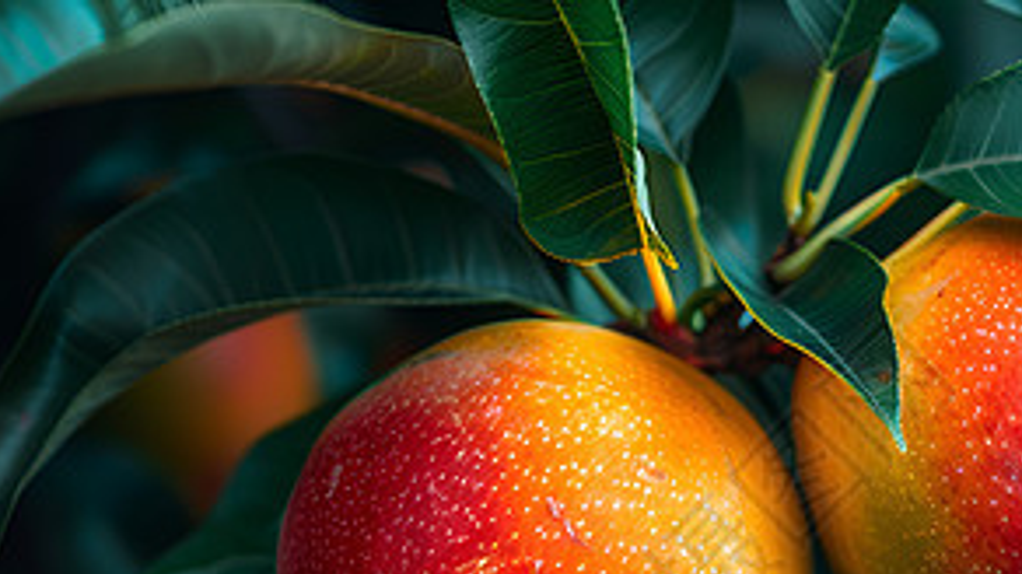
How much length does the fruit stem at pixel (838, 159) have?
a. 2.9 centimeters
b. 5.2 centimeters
a
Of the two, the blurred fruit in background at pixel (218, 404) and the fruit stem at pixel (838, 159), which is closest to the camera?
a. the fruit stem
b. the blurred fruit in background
a
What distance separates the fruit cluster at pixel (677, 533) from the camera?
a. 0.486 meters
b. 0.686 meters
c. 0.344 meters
c
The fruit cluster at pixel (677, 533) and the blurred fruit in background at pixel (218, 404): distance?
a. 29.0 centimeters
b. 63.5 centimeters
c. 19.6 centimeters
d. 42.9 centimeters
c
